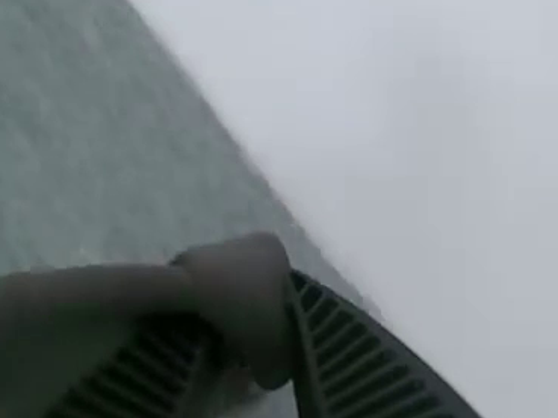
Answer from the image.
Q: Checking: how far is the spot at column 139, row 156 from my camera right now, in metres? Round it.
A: about 0.34 metres
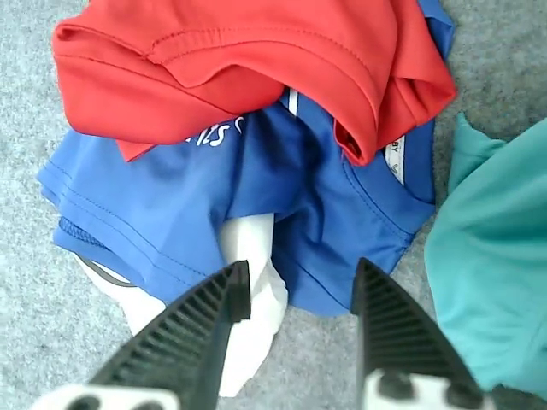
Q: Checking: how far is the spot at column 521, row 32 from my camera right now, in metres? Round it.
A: about 0.21 metres
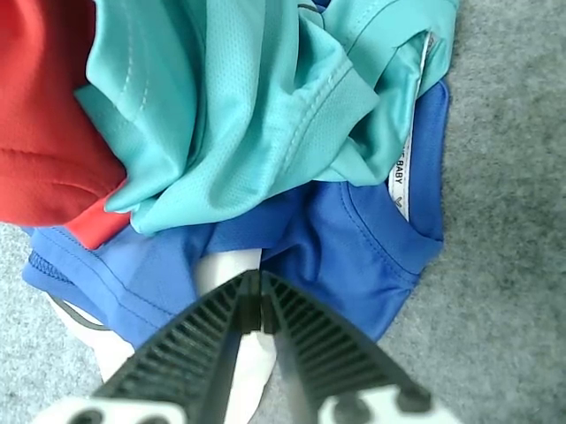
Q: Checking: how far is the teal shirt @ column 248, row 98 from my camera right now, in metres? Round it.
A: about 0.14 metres
